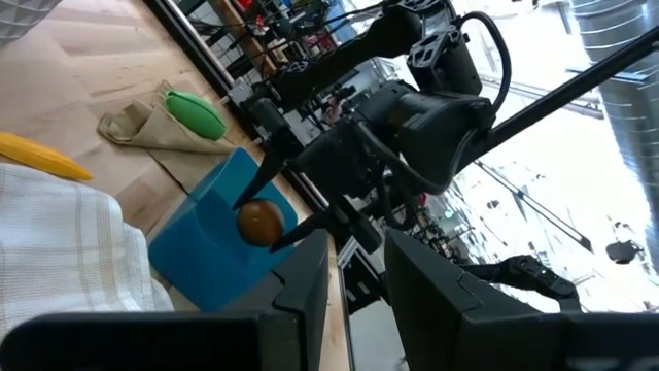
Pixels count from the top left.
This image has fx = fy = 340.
**Question:** Would a sideways shift to the camera's right take the gripper away from or toward the brown round toy fruit @ x=259, y=214?
**Answer:** Away from.

**Question:** If the photo were flipped horizontally, which side would the white cloth @ x=74, y=261 be on, left or right?
**Answer:** Right.

**Question:** Would the NumPy slice img[:, :img.shape[1] // 2] include the part of the white cloth @ x=74, y=261?
**Answer:** Yes.

